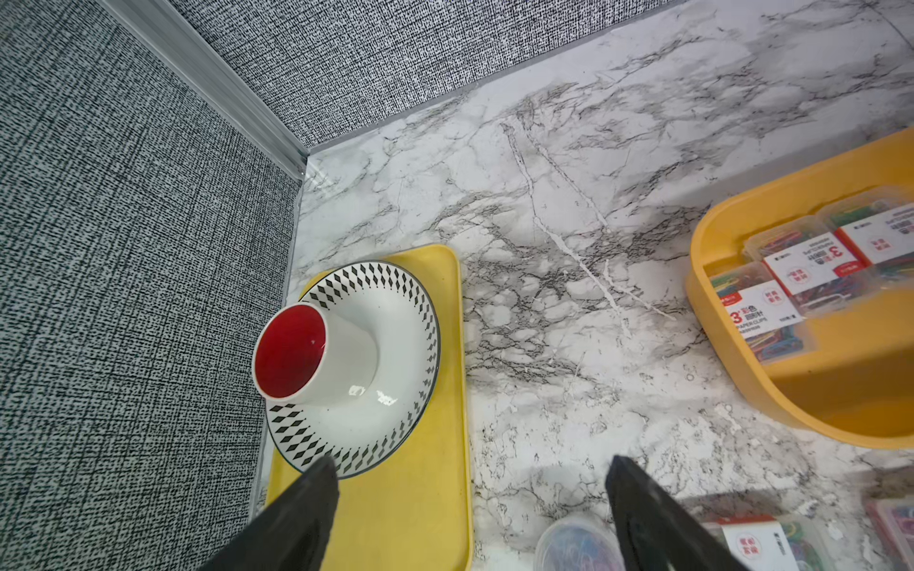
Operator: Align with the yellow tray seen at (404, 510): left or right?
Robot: left
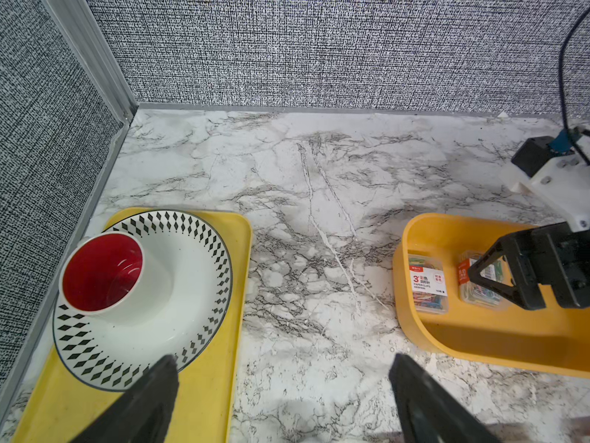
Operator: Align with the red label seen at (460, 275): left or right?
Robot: right
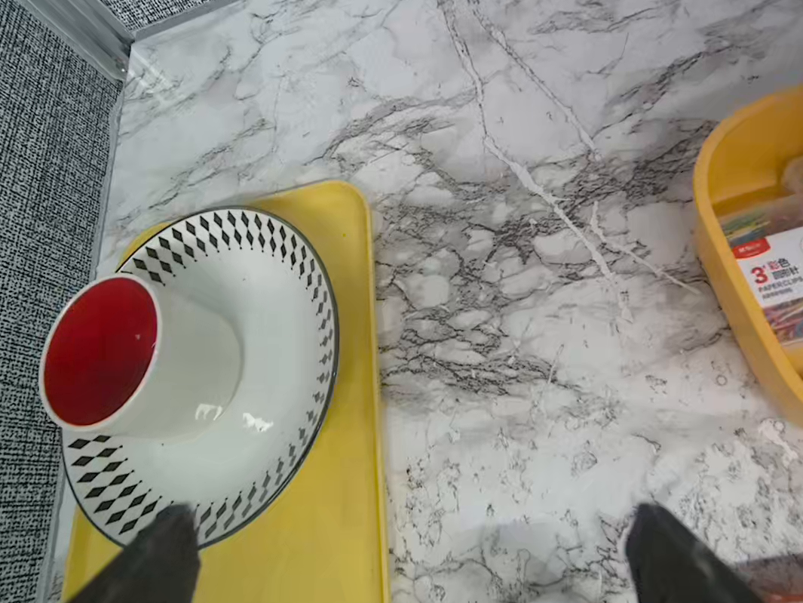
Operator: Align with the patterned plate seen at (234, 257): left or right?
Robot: left
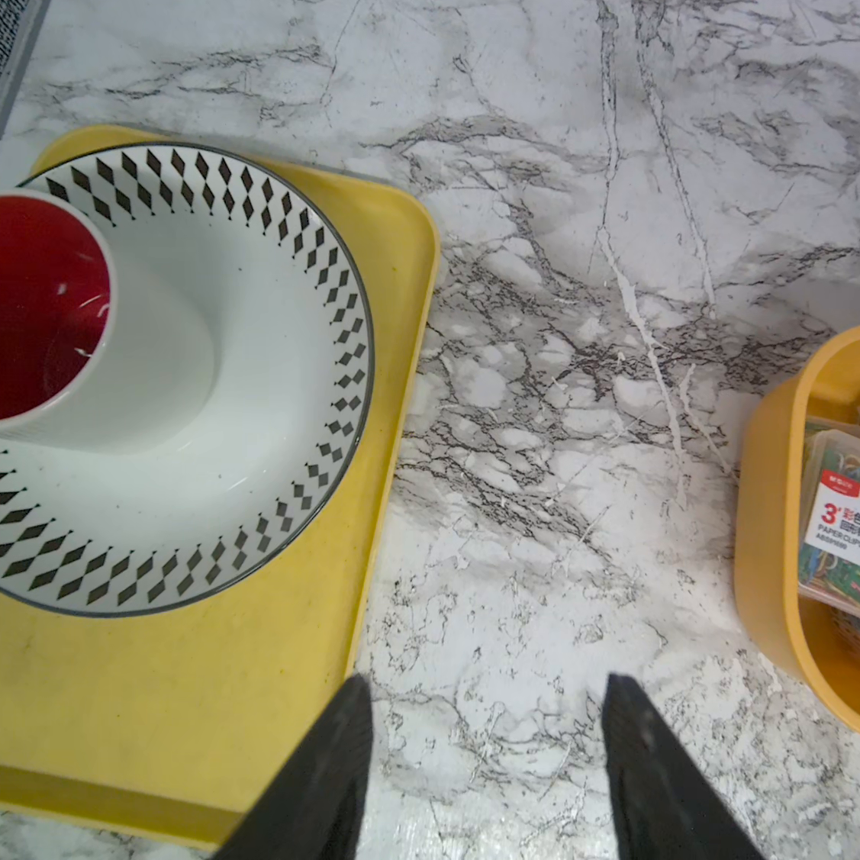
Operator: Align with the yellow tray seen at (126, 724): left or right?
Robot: left
